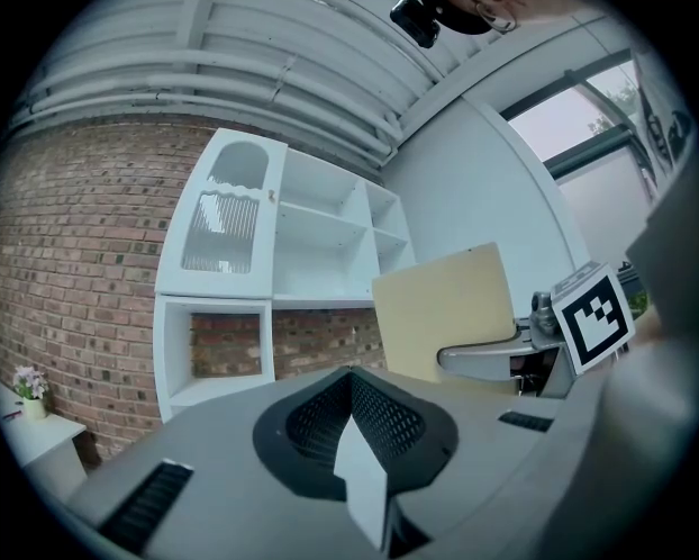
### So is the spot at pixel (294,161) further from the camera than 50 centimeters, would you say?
yes

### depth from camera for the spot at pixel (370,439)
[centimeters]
About 7.7 centimeters.

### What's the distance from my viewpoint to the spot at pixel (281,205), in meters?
0.533 meters from the camera.

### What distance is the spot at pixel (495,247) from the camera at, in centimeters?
Looks like 14.6 centimeters.

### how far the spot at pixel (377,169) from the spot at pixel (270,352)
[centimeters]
Close to 185.4 centimeters.

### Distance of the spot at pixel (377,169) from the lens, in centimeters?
About 157.7 centimeters.

